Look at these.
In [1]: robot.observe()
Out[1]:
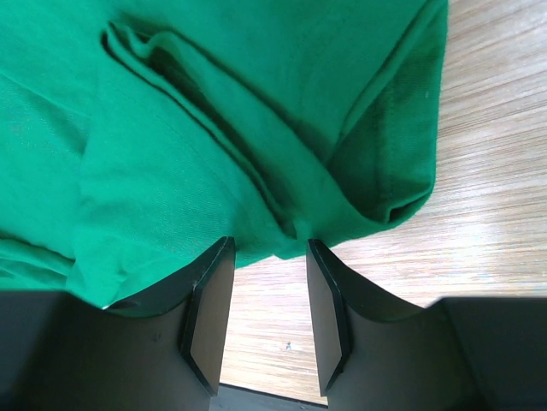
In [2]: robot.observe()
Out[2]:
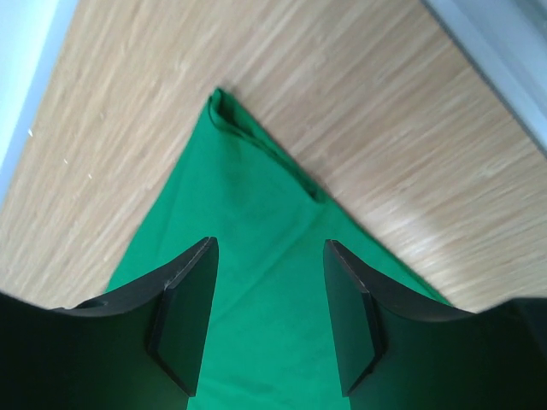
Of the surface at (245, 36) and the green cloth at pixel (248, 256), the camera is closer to the surface at (245, 36).
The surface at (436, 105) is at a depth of one hundred seventy-four millimetres.
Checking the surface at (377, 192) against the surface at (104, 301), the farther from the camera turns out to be the surface at (377, 192).
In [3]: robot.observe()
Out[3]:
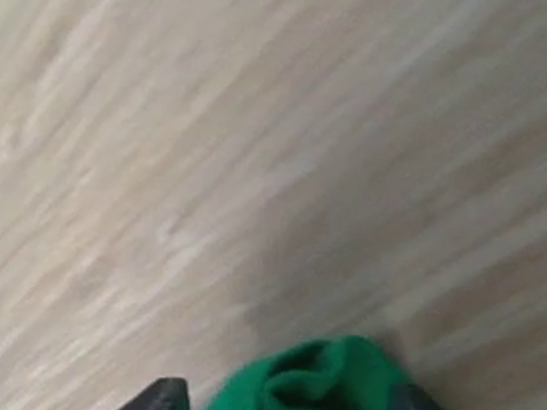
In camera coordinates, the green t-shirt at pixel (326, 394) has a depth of one hundred fifty-six millimetres.
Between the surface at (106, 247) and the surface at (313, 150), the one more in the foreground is the surface at (313, 150).
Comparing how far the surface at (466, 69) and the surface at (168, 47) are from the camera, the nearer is the surface at (466, 69).
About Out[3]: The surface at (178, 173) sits one hundred seventy-two millimetres from the camera.
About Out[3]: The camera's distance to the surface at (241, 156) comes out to one hundred sixty-two millimetres.
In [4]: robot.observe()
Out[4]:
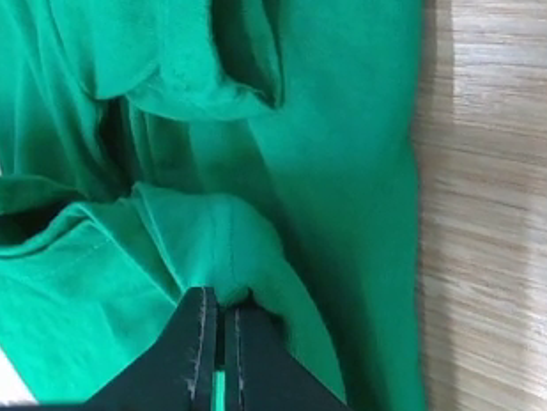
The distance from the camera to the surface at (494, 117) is one hundred forty-one millimetres.
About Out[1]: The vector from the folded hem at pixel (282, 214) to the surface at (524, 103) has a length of ninety-three millimetres.
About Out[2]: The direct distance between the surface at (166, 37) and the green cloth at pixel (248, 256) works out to one hundred seventy-one millimetres.
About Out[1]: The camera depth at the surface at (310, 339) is two hundred thirty-nine millimetres.
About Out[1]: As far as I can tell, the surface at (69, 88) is one hundred fifty-seven millimetres from the camera.
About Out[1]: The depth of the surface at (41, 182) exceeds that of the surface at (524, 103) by one hundred thirty-three millimetres.
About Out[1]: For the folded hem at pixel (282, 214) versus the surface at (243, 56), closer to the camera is the surface at (243, 56).
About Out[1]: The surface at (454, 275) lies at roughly one hundred fifty millimetres from the camera.
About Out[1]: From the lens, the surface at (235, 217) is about one hundred fifty-eight millimetres away.
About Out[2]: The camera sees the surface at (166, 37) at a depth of two hundred thirty-six millimetres.
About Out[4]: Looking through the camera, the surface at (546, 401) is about one hundred sixty millimetres away.
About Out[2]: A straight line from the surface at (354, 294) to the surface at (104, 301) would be sixty-one millimetres long.
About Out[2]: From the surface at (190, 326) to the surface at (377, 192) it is one hundred forty-two millimetres.
